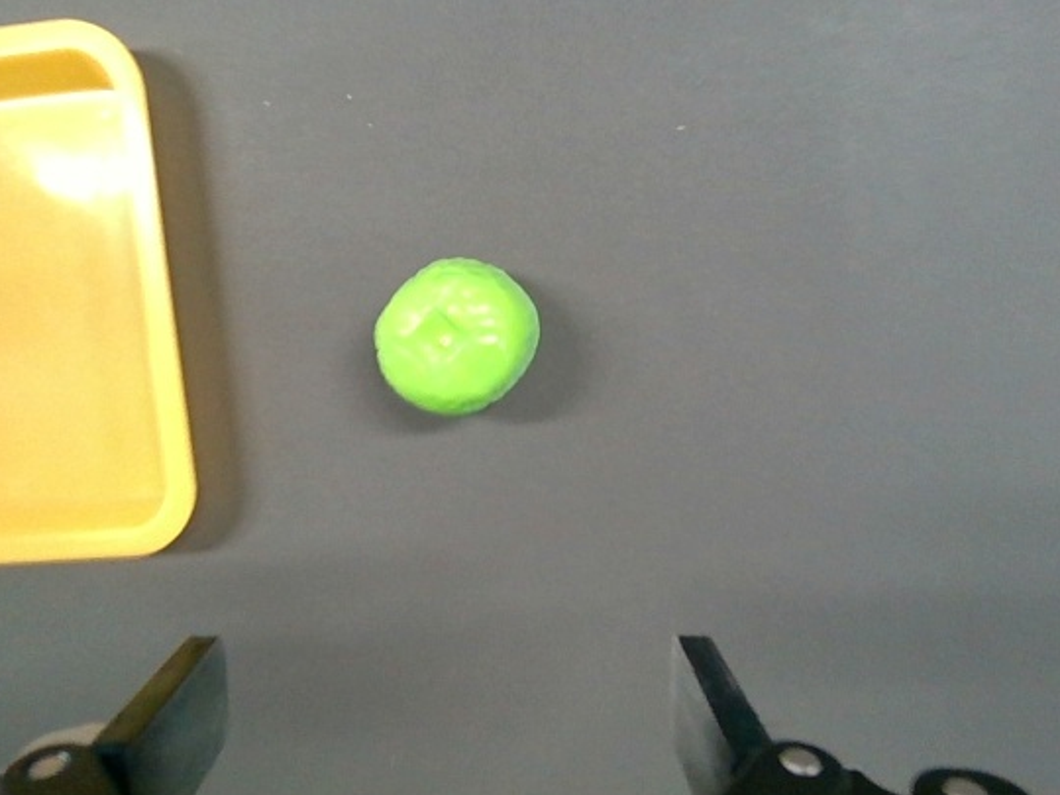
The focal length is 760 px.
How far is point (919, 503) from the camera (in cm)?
37.9
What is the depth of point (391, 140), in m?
0.381
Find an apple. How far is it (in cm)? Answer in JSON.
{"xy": [458, 334], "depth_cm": 32.1}
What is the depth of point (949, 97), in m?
0.357
